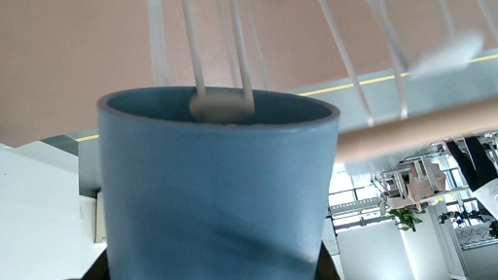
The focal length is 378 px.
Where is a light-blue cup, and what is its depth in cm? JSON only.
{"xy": [220, 201], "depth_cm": 9.0}
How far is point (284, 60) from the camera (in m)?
0.437
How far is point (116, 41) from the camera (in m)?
0.345
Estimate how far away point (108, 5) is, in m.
0.296
